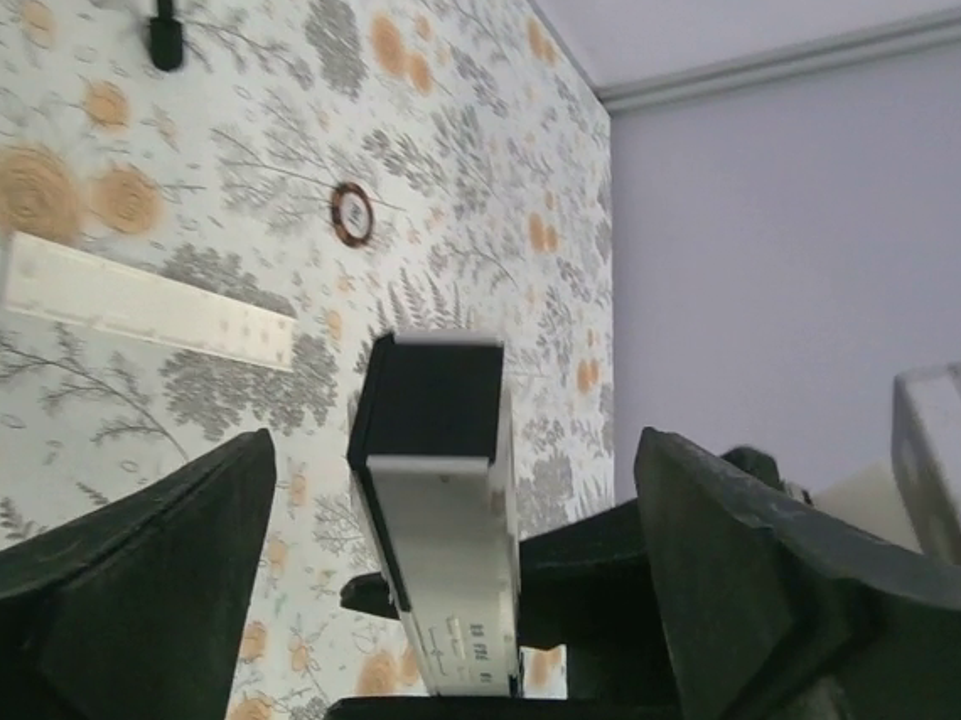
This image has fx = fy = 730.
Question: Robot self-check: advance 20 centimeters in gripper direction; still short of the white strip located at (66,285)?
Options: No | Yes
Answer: No

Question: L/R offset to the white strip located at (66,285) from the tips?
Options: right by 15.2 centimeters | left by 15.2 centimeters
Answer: left by 15.2 centimeters

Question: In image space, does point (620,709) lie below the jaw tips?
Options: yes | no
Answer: yes

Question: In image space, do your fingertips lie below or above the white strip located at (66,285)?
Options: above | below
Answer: below

